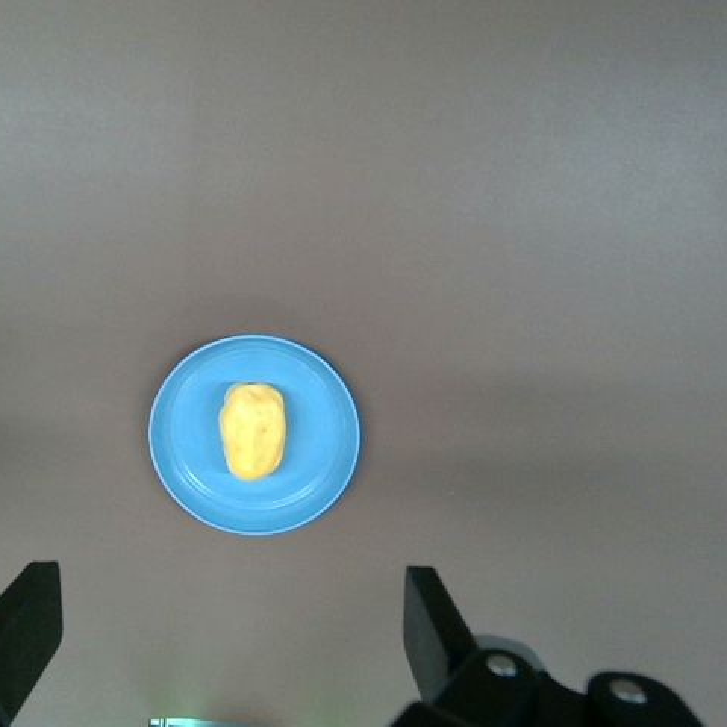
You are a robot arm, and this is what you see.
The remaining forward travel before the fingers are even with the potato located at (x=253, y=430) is thirty-five centimetres.
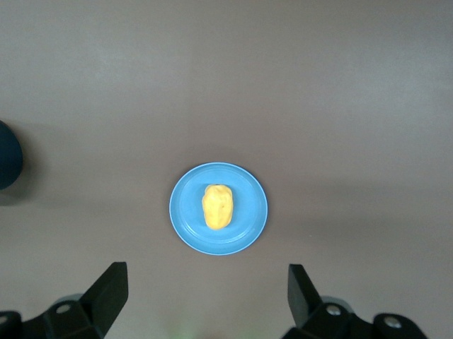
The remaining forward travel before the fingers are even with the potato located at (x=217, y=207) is thirty-five centimetres.
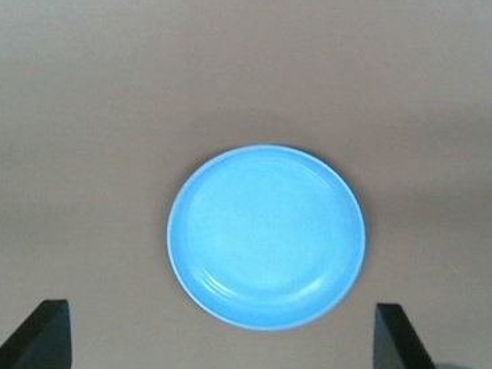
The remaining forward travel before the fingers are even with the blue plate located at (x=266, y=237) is thirty-six centimetres.
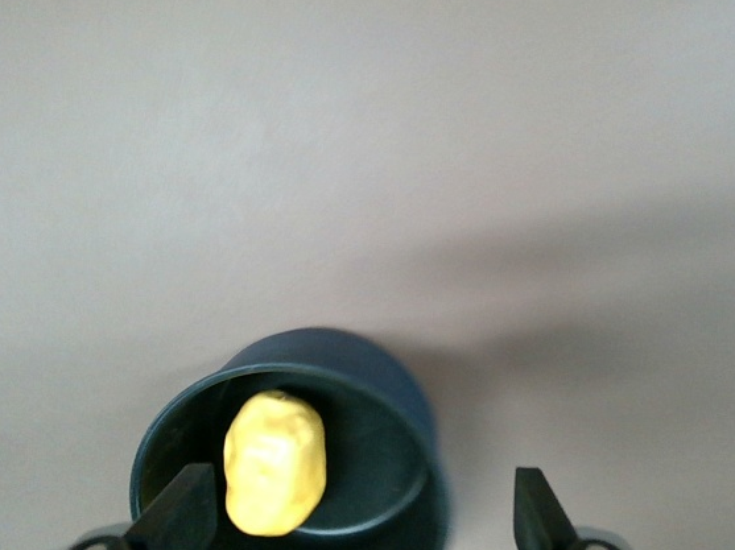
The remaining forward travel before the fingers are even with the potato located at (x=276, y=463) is twelve centimetres.
